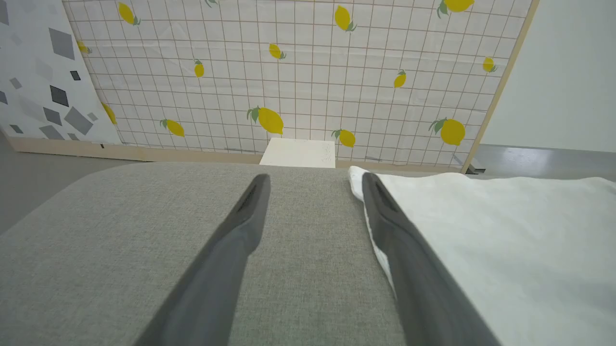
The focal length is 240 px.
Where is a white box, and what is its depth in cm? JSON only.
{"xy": [298, 153], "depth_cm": 74.8}
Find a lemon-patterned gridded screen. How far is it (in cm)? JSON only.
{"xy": [288, 72], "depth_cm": 70.1}
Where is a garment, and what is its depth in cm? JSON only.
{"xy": [505, 240], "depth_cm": 19.6}
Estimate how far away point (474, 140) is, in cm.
76.8
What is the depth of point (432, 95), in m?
0.70
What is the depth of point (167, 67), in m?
0.72
